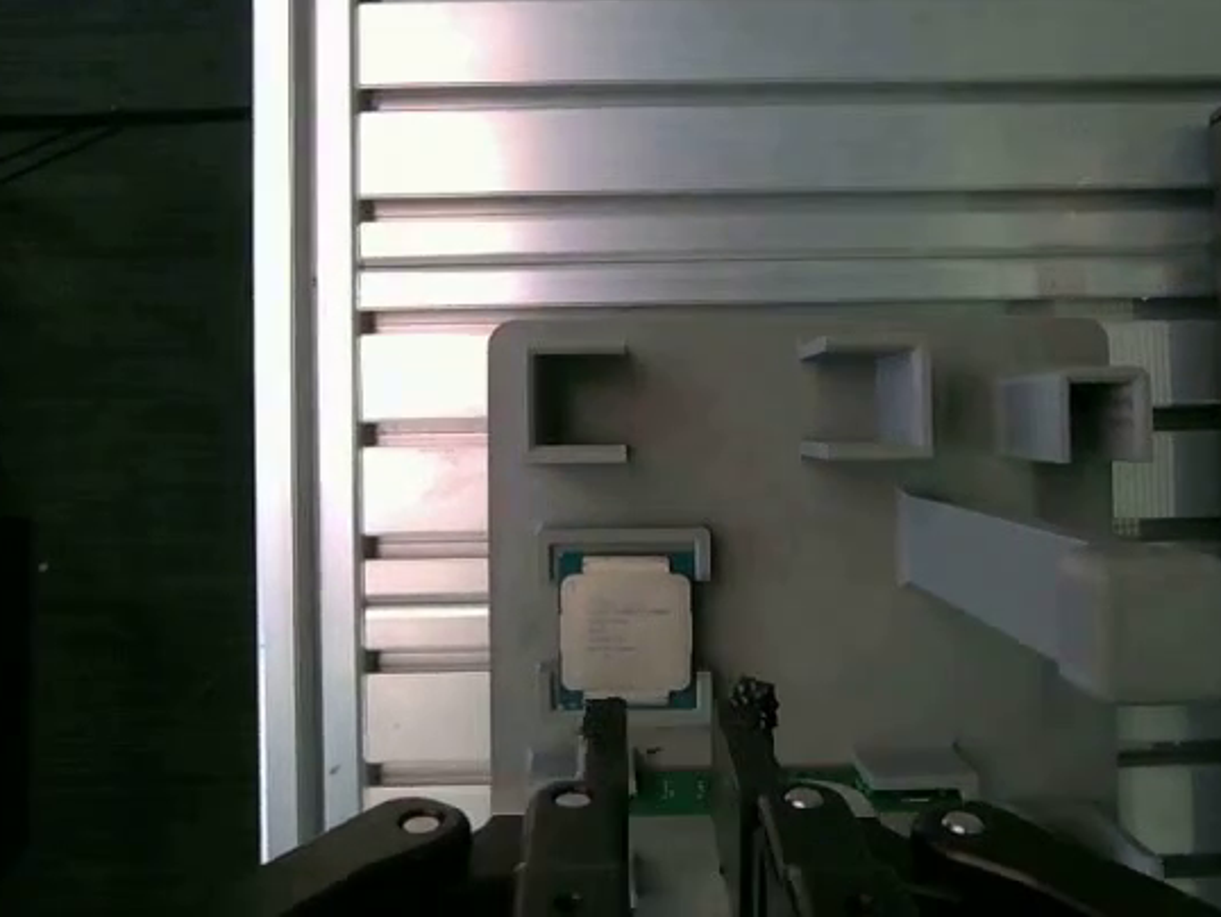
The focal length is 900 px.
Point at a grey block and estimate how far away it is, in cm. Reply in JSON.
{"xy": [1060, 416], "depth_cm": 27.4}
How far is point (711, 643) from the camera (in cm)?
31.0
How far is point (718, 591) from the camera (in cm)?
31.1
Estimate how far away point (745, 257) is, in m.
0.321
